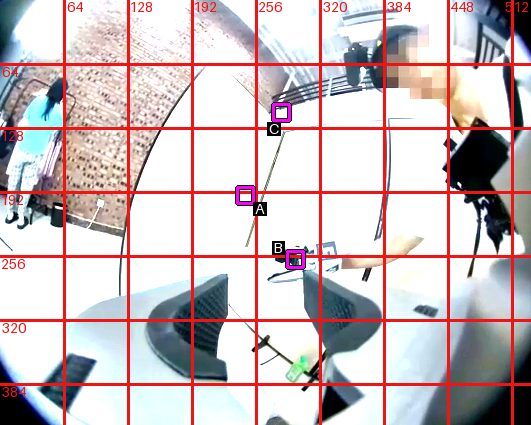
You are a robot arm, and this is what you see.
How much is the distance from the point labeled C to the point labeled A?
approximately 2.302 m
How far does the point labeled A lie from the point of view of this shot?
approximately 1.042 m
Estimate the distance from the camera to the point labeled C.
approximately 2.322 m
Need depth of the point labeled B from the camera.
approximately 0.374 m
